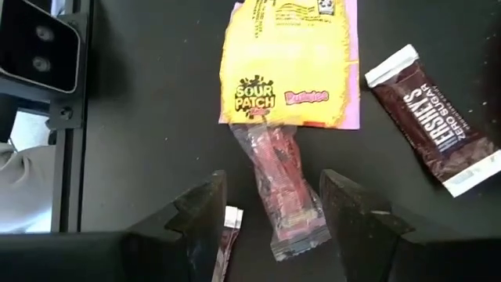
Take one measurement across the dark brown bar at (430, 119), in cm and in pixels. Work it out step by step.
True size ~ 7.6 cm
Opposite edges: (382, 63), (482, 181)
Size in pixels = sqrt((482 - 382)**2 + (181 - 63)**2) = 155 px
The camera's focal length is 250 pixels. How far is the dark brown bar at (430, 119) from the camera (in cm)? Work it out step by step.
Depth = focal length * true size / size in pixels = 250 * 7.6 / 155 = 12.3 cm
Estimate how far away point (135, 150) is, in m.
0.161
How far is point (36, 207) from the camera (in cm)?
16.9
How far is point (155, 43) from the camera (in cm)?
16.6
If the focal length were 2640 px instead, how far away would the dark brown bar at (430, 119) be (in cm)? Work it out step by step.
Depth = focal length * true size / size in pixels = 2640 * 7.6 / 155 = 129.4 cm
